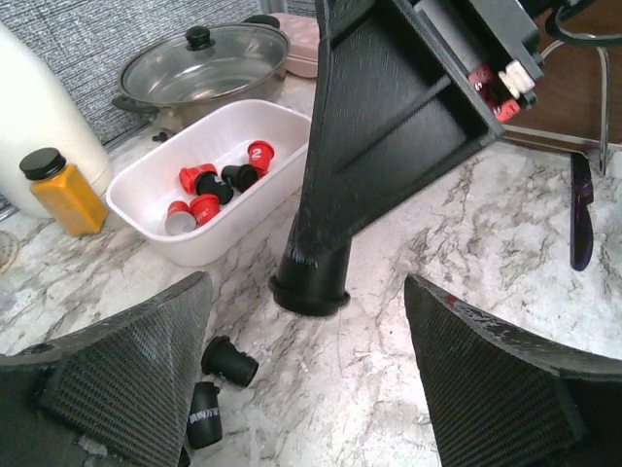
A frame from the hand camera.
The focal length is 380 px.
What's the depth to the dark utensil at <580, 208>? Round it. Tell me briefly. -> Roughly 41cm.
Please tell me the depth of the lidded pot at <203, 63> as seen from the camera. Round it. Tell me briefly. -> 65cm or so.
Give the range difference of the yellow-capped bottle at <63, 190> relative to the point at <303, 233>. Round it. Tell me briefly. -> Roughly 27cm farther from the camera.
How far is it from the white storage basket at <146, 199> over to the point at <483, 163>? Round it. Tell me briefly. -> That's roughly 43cm.
